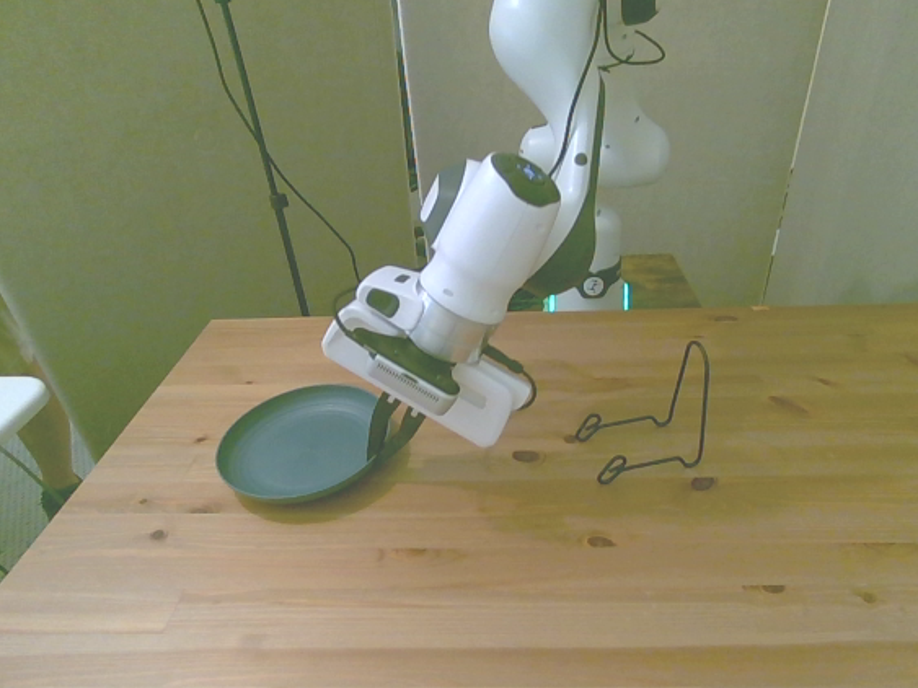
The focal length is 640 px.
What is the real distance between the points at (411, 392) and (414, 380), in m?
0.013
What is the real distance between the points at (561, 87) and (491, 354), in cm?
29.4
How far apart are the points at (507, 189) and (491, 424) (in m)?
0.226
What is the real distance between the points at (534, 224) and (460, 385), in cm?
17.5
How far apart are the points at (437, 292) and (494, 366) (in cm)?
9.8
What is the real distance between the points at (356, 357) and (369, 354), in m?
0.015
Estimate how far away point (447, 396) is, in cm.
61.9
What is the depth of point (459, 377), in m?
0.608
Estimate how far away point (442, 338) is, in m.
0.567
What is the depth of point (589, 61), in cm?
66.4
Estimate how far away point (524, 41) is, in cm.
65.1
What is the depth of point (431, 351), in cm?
57.5
